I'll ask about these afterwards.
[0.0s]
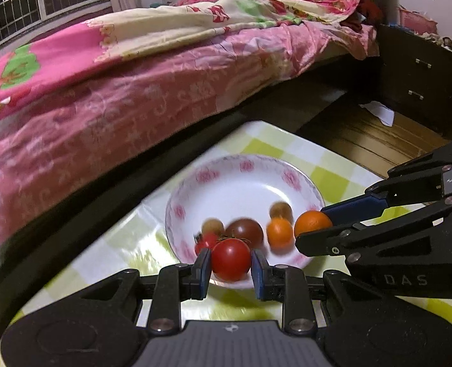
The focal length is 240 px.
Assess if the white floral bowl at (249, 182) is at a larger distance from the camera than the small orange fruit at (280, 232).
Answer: yep
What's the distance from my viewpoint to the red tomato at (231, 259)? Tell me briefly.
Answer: About 14.0 cm.
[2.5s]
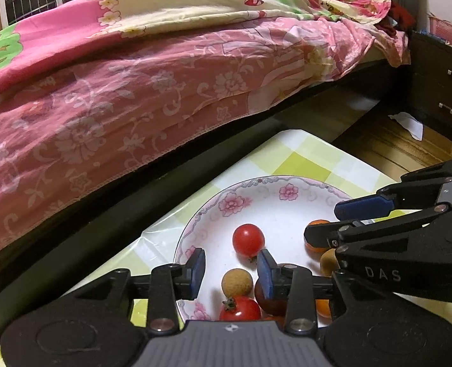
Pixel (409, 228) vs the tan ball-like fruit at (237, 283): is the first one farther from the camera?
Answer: nope
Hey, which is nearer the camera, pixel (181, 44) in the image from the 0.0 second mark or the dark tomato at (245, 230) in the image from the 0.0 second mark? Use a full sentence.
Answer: The dark tomato at (245, 230) in the image from the 0.0 second mark is nearer the lens.
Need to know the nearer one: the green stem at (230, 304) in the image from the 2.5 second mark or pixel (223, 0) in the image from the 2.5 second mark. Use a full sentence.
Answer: It's the green stem at (230, 304) in the image from the 2.5 second mark.
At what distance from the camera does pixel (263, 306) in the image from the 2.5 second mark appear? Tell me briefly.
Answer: Around 14.3 cm.
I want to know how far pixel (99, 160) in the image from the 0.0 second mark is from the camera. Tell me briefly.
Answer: Estimated at 26.1 cm.
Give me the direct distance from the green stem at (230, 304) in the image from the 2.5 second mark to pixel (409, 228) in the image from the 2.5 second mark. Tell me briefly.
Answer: Around 12.1 cm, point to point.
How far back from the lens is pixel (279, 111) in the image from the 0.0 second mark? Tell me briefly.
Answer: About 49.3 cm from the camera.
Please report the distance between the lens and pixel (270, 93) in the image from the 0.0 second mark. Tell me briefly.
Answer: I'd estimate 44.5 cm.
